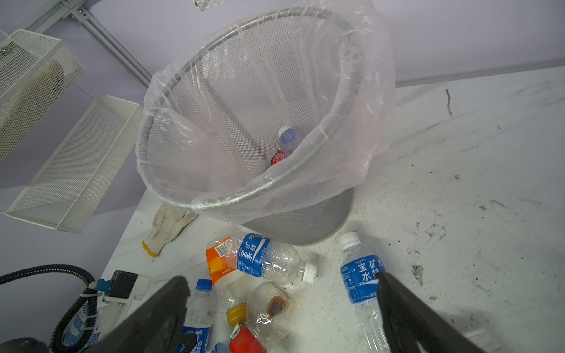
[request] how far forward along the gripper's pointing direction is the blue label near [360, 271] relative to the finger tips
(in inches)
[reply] 5.1 inches
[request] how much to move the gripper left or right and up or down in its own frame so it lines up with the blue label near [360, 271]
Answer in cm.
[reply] right by 11.8 centimeters, then down by 16.0 centimeters
